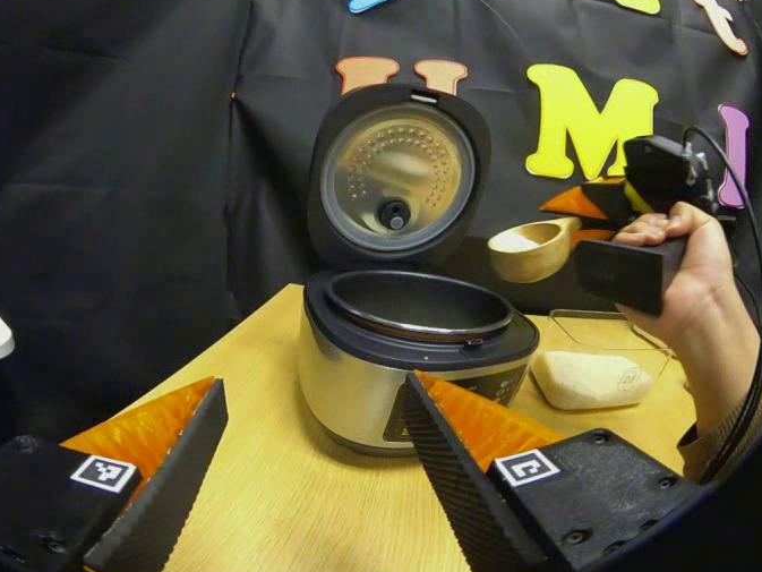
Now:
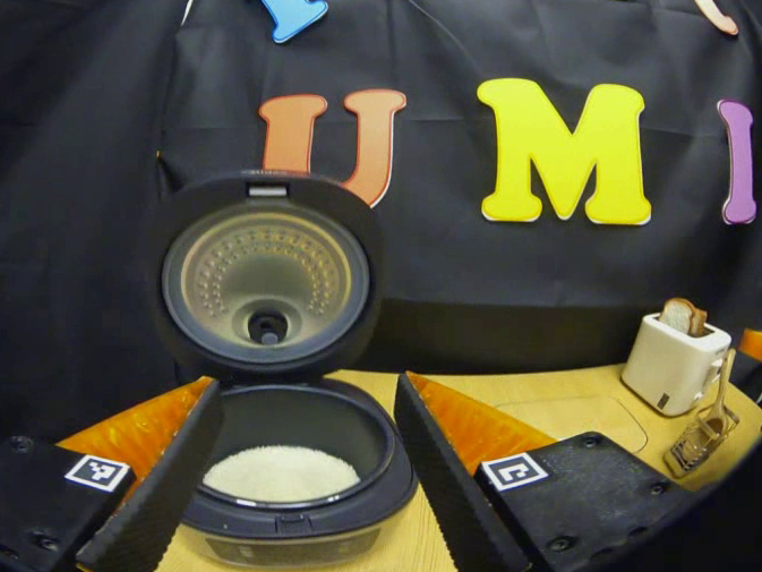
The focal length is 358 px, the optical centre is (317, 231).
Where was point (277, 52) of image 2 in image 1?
[352, 20]
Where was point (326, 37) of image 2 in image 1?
[398, 13]
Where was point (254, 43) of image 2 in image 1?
[330, 10]
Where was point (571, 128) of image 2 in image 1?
[599, 109]
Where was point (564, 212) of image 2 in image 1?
[590, 174]
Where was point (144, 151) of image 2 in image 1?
[220, 93]
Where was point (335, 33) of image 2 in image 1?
[406, 11]
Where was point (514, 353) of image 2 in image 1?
[544, 295]
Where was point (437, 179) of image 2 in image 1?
[491, 138]
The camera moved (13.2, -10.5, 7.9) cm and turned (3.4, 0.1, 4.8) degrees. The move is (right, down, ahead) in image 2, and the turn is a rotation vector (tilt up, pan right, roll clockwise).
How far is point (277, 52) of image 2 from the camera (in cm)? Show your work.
In image 1: (352, 20)
Lens distortion: too large to triangulate
Depth ≈ 73.6 cm
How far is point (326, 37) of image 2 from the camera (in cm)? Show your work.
In image 1: (398, 13)
Lens distortion: too large to triangulate
Depth ≈ 68.7 cm
